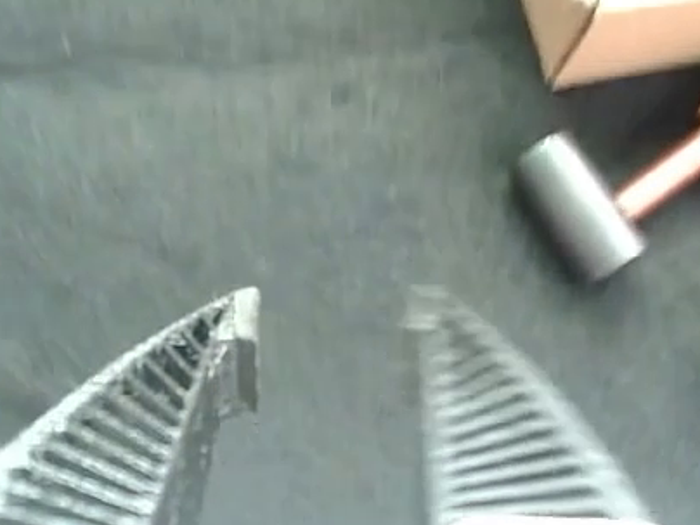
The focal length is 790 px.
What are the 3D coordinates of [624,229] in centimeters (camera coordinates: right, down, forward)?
(6.3, -0.8, 18.6)

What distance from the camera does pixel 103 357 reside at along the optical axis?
18.0cm

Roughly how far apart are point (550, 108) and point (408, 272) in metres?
0.058

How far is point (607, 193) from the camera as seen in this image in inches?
7.42

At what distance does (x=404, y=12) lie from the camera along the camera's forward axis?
20.5 cm

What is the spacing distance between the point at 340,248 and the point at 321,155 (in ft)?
0.080

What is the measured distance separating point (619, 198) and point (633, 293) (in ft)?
0.074

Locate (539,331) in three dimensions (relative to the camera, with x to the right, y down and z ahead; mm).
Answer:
(44, 16, 187)

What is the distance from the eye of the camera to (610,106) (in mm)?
206

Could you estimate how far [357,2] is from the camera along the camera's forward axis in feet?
0.671

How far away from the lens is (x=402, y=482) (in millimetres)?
178

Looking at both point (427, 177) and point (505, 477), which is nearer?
point (505, 477)

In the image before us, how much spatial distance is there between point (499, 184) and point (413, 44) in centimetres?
4.3

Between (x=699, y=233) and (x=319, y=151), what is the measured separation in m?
0.095

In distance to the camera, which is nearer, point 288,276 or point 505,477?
point 505,477

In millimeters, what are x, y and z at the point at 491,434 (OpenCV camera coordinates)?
(17, 20, 97)

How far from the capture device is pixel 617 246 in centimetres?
18.4

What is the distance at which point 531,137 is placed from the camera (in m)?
0.202

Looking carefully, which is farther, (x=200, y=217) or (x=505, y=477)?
(x=200, y=217)

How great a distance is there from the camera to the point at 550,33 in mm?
199

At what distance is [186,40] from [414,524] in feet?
0.422
